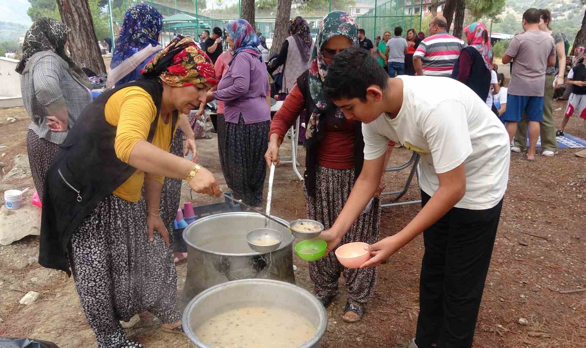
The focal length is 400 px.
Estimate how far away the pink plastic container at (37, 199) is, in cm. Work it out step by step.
Endpoints: (34, 191), (41, 208)
True size ≈ 15.6 cm
Apparent size = √((41 − 34)² + (208 − 191)²) = 18 px
Distance from the camera = focal length × true size / apparent size = 400 × 15.6 / 18 = 346.7 cm
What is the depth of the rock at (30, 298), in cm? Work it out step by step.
Endpoints: (22, 305), (36, 291)
True size ≈ 13.7 cm
Apparent size = √((36 − 22)² + (305 − 291)²) = 20 px
Distance from the camera = focal length × true size / apparent size = 400 × 13.7 / 20 = 274.0 cm
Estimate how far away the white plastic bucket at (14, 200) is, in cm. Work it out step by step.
Endpoints: (13, 189), (13, 209)
True size ≈ 18.7 cm
Apparent size = 209 − 189 = 20 px
Distance from the camera = focal length × true size / apparent size = 400 × 18.7 / 20 = 374.0 cm
